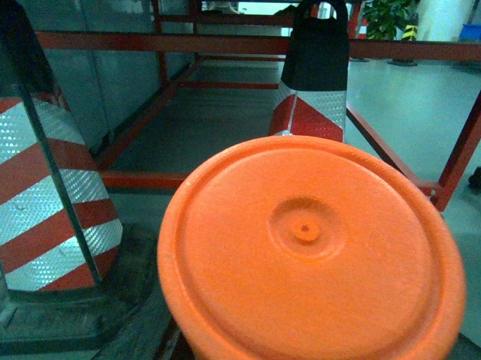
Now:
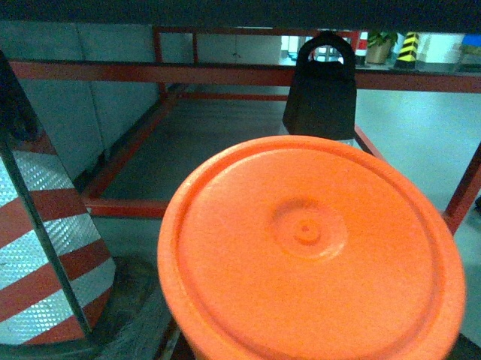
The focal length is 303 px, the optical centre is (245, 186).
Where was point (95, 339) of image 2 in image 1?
[105, 288]
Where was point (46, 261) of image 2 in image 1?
[62, 207]
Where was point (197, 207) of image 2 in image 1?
moved
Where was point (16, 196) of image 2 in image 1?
[36, 141]
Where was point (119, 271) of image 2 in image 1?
[126, 234]
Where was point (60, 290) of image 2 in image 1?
[74, 237]
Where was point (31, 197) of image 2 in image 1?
[49, 143]
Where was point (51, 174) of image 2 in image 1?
[65, 127]
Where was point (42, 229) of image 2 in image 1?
[58, 175]
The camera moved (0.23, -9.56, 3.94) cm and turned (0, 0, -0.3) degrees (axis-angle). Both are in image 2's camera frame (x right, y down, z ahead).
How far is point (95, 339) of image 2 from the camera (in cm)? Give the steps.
In image 1: (105, 288)
Lens distortion: small
Without the rotation = (105, 288) rotated by (0, 0, 0.3) degrees = (104, 287)
Parallax in y = 287 - 339 = -52 px
Pixels from centre = 287 - 186 = 101 px
Depth = (focal length * move down - pixels from centre * move ahead) / parallax = (303 * (-9.56) - 101 * 3.94) / (-52) = (-2896.68 - 397.94) / (-52) = -3294.62 / (-52) = 63.4 cm
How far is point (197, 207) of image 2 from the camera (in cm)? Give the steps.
In image 1: it moved, so can't triangulate
Estimated depth: about 6.3 cm
